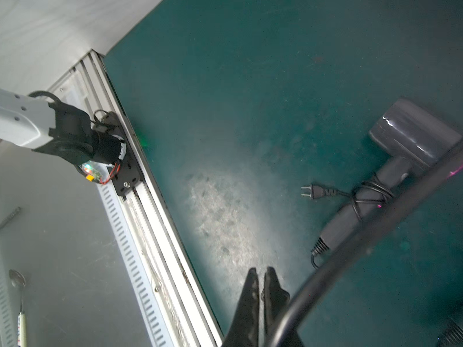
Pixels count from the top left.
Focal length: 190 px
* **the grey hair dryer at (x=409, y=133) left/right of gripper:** right
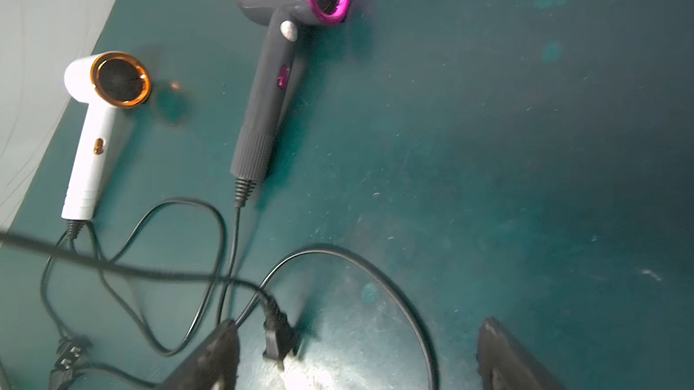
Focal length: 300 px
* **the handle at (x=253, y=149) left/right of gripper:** left
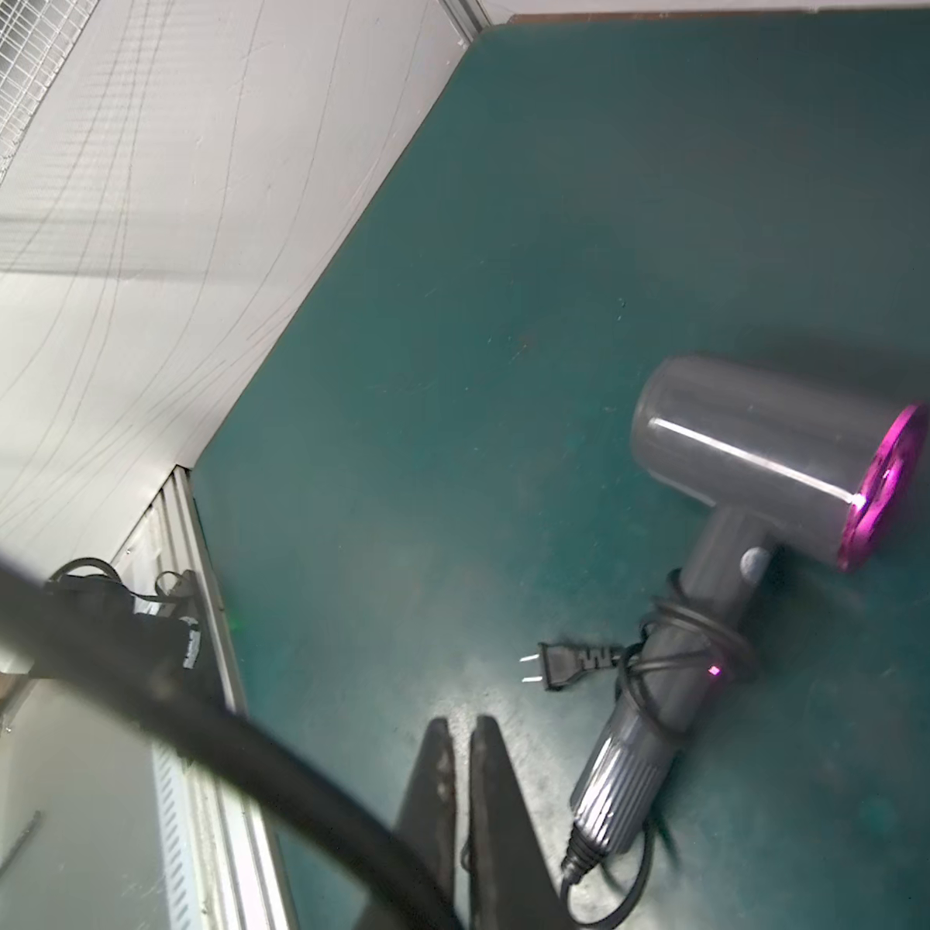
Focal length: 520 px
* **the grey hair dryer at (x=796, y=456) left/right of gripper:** right
